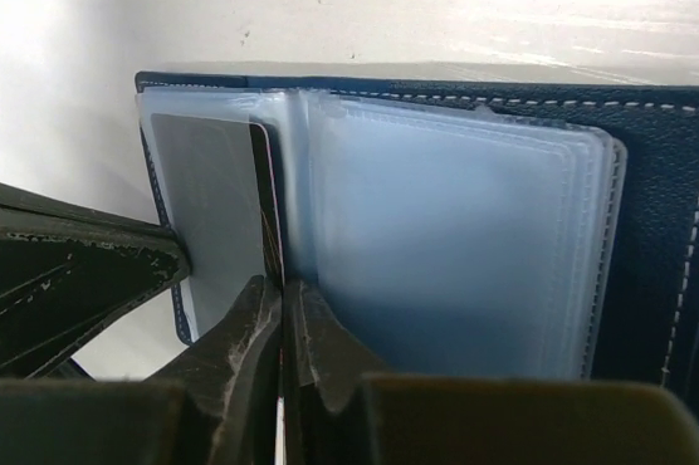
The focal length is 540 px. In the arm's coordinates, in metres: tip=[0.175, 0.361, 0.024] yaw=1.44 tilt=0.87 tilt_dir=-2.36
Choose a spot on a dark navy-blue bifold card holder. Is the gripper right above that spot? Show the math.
Dark navy-blue bifold card holder: pixel (674, 123)
Where the gripper would land: (282, 289)
Gap right in the image ≈ 0.078 m
Gap up in the image ≈ 0.057 m
Image right, in the arm's axes = (cos(yaw), sin(yaw)) = (cos(1.44), sin(1.44)) = (0.130, 0.991)
Image up, in the arm's axes = (-sin(yaw), cos(yaw)) = (-0.991, 0.130)
Move = gap right × image right + gap up × image up = 0.078 × (0.130, 0.991) + 0.057 × (-0.991, 0.130) = (-0.046, 0.085) m
Goal = tip + move = (0.175, 0.361) + (-0.046, 0.085) = (0.129, 0.446) m
Distance to move = √((-0.046)² + 0.085²) = 0.097 m
Lined up (within 0.02 m)? 0.097 ≥ 0.02, so no
